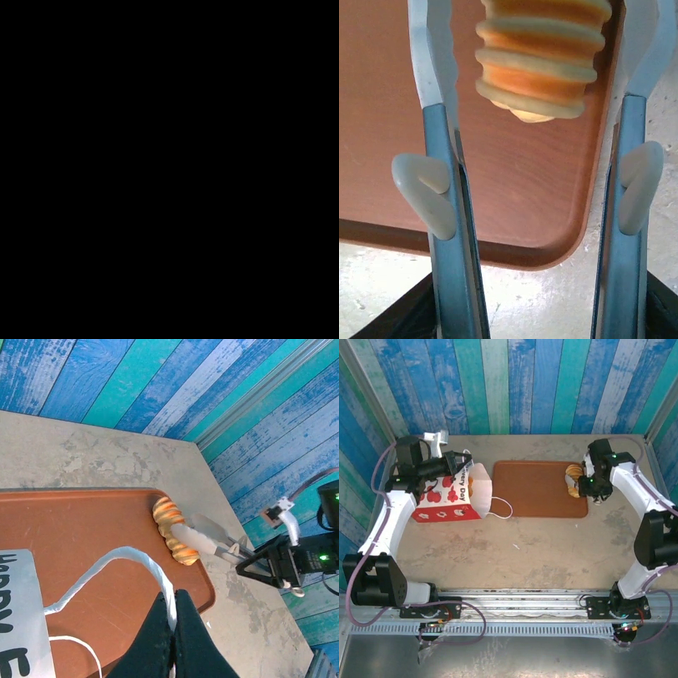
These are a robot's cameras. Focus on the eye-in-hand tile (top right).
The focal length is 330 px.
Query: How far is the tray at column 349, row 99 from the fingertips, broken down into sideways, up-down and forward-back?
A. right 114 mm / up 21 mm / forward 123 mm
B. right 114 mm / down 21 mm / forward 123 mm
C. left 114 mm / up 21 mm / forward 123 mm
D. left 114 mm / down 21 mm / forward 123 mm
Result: C
